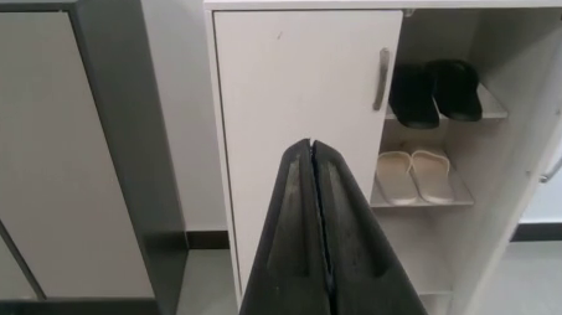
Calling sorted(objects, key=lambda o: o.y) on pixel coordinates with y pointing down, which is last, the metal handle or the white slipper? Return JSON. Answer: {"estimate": "the white slipper"}
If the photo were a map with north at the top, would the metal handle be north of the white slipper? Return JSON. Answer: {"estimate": "yes"}
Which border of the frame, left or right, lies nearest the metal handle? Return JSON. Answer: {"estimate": "right"}
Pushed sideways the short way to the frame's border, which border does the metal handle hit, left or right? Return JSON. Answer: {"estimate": "right"}
